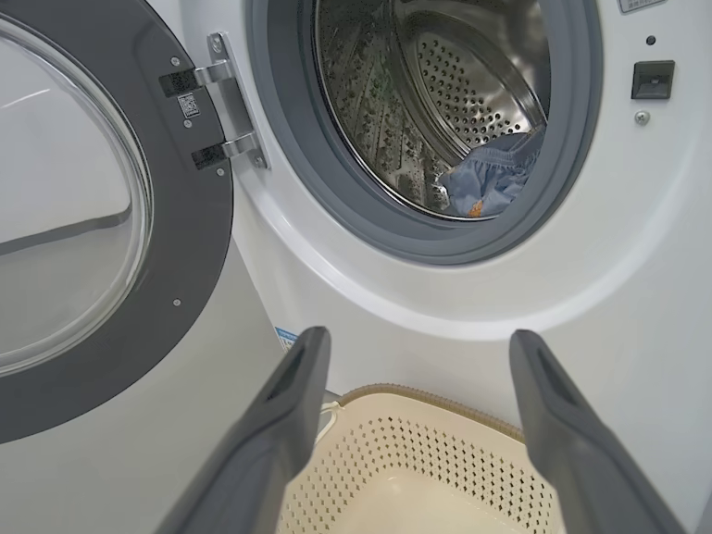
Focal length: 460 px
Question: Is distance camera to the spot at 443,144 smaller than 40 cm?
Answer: no

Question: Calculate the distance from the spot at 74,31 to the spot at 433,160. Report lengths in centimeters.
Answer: approx. 45.0 cm

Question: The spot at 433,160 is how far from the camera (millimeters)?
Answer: approx. 671 mm

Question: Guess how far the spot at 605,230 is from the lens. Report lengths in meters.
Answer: approx. 0.305 m

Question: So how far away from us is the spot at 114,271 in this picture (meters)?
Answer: approx. 0.464 m

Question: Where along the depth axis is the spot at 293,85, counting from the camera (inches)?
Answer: approx. 17.8 in

